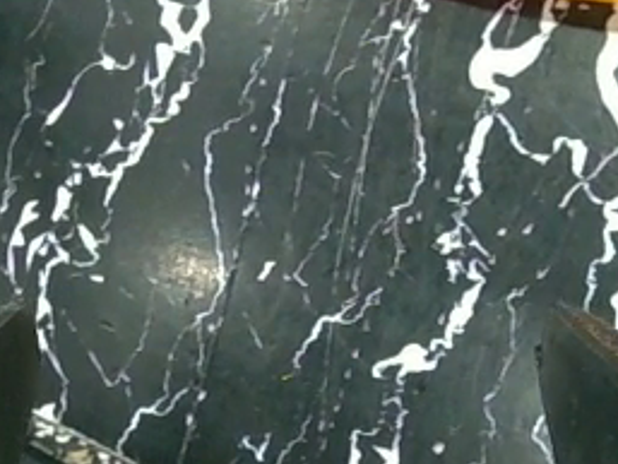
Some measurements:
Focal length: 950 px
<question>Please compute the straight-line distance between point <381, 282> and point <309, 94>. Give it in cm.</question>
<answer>7.1 centimetres</answer>
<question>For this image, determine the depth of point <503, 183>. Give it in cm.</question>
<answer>30.3 centimetres</answer>
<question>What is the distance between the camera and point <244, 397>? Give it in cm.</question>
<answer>34.7 centimetres</answer>
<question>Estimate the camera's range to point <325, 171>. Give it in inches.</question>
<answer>13.0 inches</answer>
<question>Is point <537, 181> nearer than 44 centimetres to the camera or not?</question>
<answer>yep</answer>
